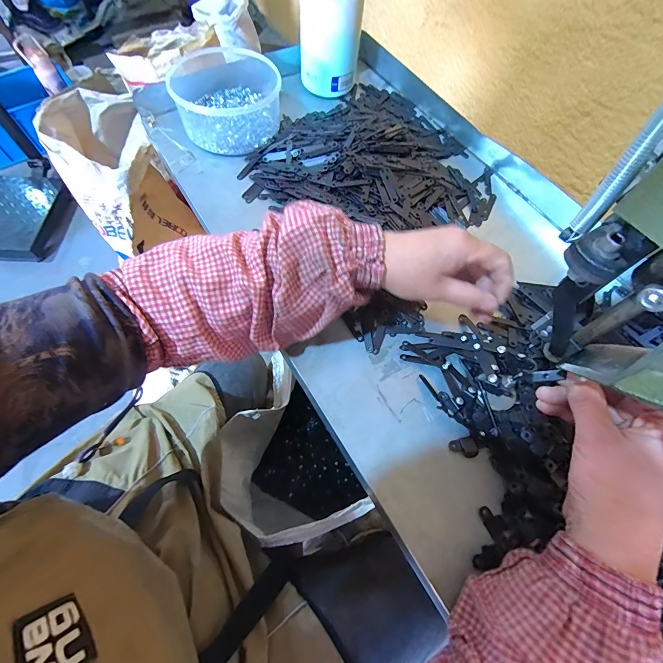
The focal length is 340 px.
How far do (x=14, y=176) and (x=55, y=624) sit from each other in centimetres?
193.1

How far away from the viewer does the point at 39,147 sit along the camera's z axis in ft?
5.301

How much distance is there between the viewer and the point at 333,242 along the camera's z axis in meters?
0.281

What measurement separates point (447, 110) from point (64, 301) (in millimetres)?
586

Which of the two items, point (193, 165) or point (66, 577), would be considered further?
point (193, 165)

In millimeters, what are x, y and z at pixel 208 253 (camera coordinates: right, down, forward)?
(-104, -66, 286)

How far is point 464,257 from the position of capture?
276 millimetres

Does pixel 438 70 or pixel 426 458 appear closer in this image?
pixel 426 458

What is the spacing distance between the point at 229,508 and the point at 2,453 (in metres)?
0.347

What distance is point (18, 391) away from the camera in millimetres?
202

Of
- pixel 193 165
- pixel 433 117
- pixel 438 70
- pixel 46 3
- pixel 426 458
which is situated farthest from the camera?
pixel 46 3

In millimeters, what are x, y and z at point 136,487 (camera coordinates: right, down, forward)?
(-236, 189, 408)

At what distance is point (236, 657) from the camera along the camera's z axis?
362 mm

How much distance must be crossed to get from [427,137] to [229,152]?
0.299 meters

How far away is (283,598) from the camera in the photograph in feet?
1.394

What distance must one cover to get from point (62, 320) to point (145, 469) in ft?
0.923

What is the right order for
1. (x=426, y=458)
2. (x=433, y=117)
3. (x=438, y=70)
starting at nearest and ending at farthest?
(x=426, y=458) → (x=433, y=117) → (x=438, y=70)

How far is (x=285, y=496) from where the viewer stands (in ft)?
2.289

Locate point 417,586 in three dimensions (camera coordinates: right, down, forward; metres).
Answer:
(0.106, 0.316, 0.421)

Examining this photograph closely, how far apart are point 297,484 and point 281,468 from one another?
0.162 ft

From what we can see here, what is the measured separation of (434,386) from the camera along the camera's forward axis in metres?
0.343

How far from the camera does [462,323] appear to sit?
1.268ft

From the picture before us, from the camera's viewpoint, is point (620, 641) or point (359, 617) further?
point (359, 617)
